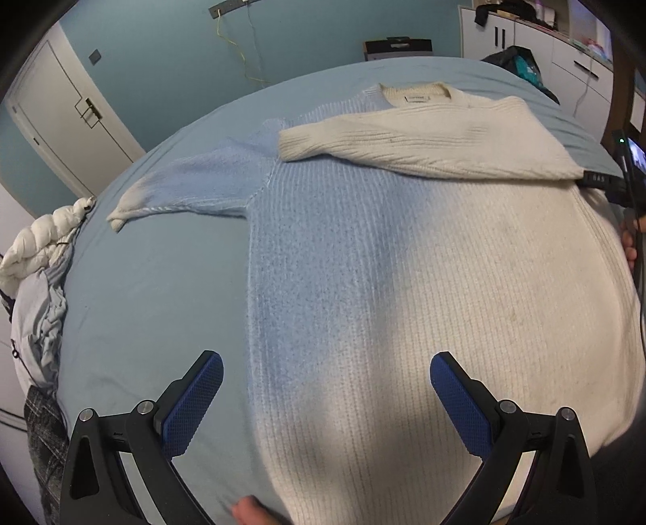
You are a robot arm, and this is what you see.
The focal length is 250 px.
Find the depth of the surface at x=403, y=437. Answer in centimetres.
approx. 16cm

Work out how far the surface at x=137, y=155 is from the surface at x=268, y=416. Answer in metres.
approx. 2.16m

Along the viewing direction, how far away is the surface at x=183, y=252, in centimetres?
approx. 36cm

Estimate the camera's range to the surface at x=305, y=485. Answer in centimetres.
approx. 15cm

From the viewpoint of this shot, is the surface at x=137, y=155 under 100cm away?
no

